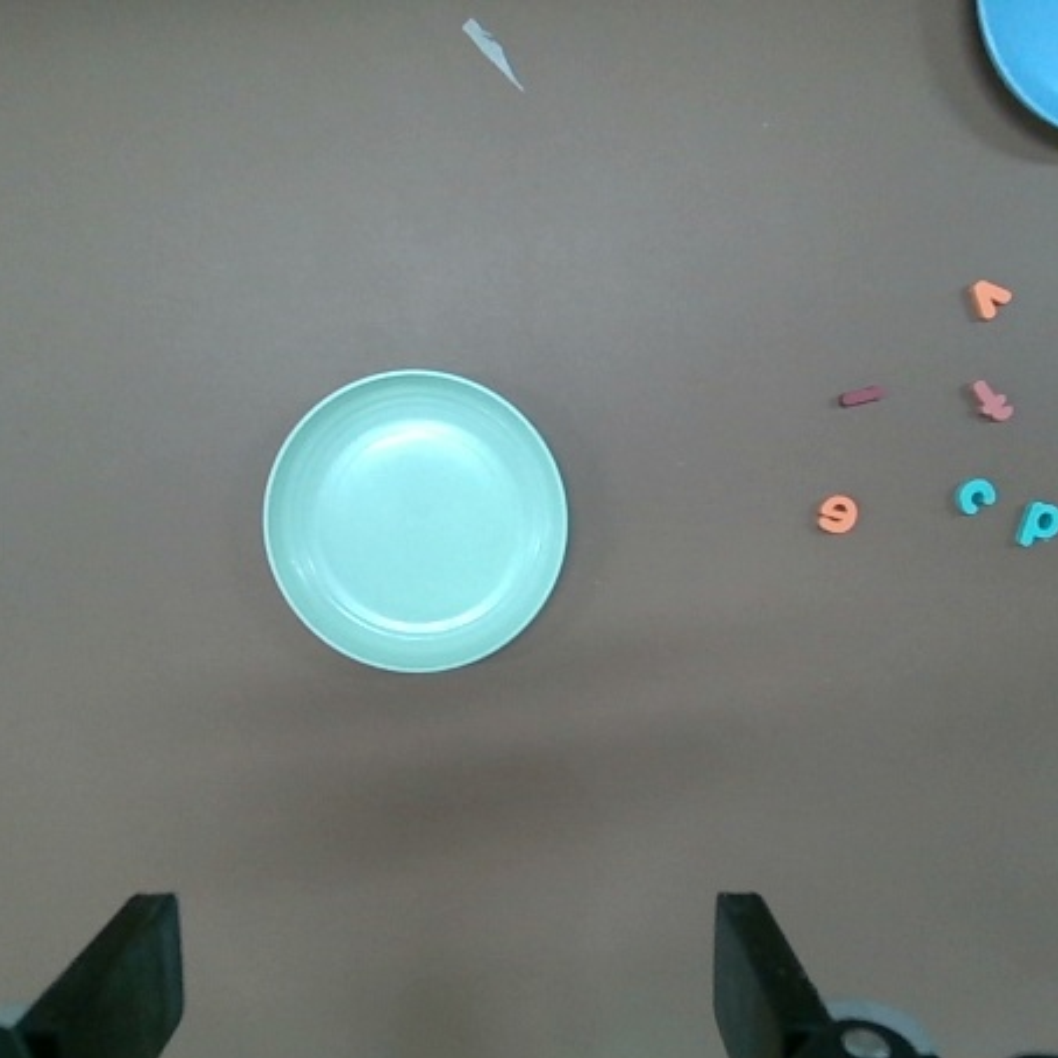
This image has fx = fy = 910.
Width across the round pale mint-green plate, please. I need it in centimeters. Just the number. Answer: 19.6
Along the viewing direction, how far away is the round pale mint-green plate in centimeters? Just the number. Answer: 60.7
